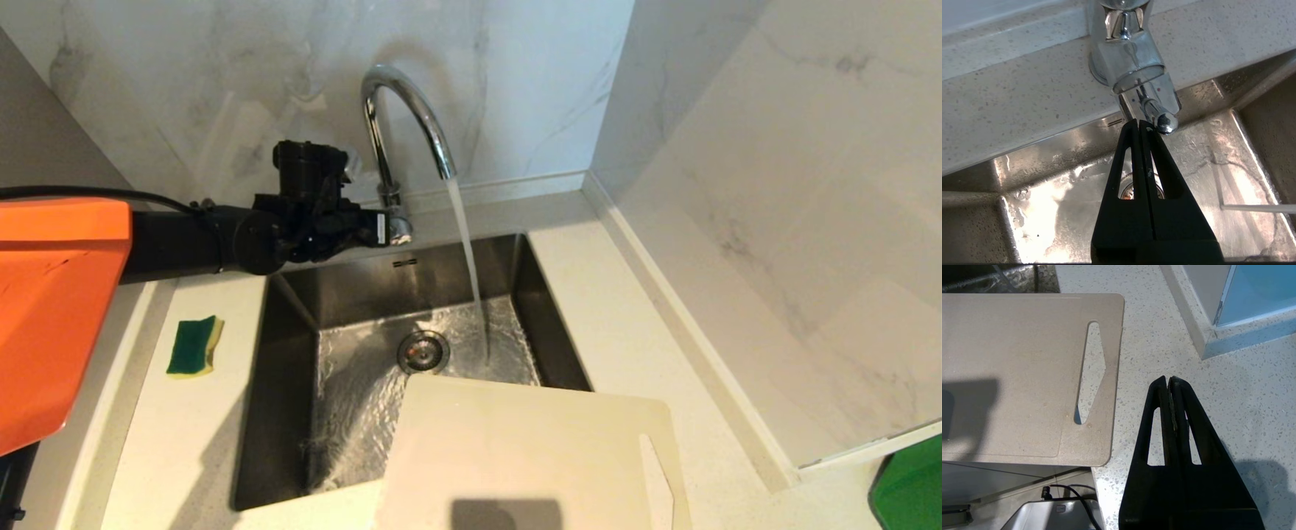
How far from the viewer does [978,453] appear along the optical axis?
358mm

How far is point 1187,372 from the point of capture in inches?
14.10

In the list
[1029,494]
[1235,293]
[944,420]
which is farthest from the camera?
[1029,494]

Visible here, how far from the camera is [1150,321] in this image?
1.294 ft

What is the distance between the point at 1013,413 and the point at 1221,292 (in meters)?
0.304

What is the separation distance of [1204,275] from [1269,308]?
0.095 m

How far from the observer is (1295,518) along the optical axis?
0.910 feet

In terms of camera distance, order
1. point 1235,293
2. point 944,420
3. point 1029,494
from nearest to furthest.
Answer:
point 1235,293
point 944,420
point 1029,494

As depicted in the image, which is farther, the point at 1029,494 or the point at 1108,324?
the point at 1029,494

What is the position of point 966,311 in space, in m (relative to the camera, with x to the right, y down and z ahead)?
(-0.244, -0.139, 0.443)

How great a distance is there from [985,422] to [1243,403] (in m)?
0.349

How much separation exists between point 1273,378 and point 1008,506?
1.148 m

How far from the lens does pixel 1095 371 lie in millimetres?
378

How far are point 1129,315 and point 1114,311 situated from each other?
2.6 cm

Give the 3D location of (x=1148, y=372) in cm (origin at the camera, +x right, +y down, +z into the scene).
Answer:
(4.2, -3.5, 36.6)

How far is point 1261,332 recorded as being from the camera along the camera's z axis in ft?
1.083

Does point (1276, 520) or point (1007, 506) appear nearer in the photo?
point (1276, 520)

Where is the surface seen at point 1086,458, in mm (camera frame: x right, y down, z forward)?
(-40, 77, 336)

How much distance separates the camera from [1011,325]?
42.3 cm

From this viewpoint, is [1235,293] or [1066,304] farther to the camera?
[1066,304]

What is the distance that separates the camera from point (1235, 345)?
1.127ft

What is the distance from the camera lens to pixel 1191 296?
341 millimetres

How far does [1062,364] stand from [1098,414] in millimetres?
97
